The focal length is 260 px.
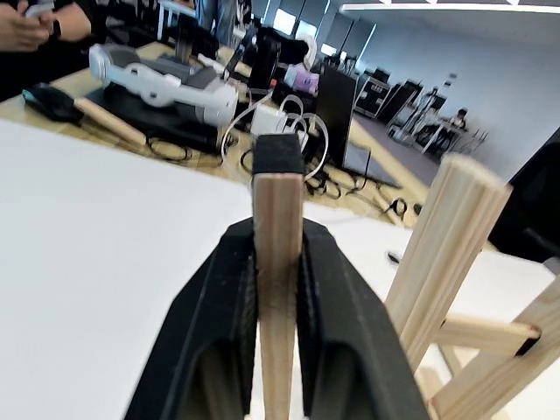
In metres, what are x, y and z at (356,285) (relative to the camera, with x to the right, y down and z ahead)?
(0.018, 0.016, 0.061)

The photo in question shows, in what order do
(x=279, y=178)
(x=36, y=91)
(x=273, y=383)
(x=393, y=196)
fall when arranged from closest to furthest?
(x=279, y=178) < (x=273, y=383) < (x=36, y=91) < (x=393, y=196)

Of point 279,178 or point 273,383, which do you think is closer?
point 279,178

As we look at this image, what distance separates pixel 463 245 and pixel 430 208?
0.027 metres

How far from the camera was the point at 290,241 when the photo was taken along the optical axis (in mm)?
69

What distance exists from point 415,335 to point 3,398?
11.10 inches

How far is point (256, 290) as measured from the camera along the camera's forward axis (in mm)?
76

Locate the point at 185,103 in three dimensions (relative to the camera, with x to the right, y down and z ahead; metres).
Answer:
(-0.190, -0.230, 0.544)

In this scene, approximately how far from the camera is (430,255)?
0.164 metres

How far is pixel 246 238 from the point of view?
0.079 m

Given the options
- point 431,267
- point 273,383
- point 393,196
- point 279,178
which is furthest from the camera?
point 393,196

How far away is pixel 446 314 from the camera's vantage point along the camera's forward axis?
0.188 metres

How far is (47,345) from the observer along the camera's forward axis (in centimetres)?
20.4

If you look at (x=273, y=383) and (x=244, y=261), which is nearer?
(x=244, y=261)

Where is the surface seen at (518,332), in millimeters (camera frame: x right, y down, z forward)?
(173, 84, 191)

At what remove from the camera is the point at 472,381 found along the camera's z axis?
0.750 ft

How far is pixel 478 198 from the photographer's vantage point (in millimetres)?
140

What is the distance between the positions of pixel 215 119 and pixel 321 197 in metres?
0.285

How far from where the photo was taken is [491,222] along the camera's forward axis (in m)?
0.147

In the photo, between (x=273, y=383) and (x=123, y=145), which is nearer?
(x=273, y=383)

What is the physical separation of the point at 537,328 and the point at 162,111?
65.4cm

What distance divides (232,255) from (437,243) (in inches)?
5.46

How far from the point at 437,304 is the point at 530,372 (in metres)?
0.101
